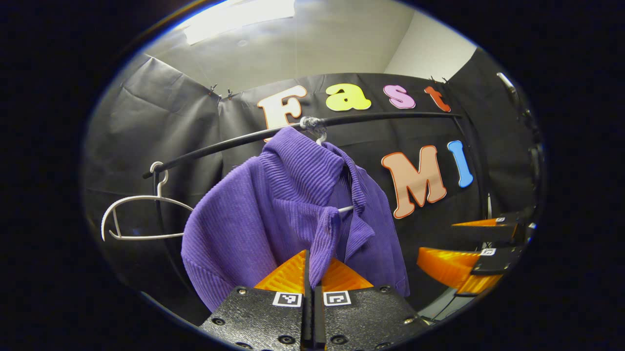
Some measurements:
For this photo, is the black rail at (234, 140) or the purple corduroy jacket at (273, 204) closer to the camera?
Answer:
The purple corduroy jacket, I think.
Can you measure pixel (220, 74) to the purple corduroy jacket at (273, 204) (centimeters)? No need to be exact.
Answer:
I'd say 235 cm.
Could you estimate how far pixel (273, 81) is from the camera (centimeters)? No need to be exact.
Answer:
Roughly 177 cm from the viewpoint.
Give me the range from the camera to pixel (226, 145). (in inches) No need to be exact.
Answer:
About 10 in from the camera.
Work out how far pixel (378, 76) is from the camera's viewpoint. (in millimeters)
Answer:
It's 732 mm away.
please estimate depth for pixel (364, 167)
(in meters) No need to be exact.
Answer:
I'd estimate 0.58 m.
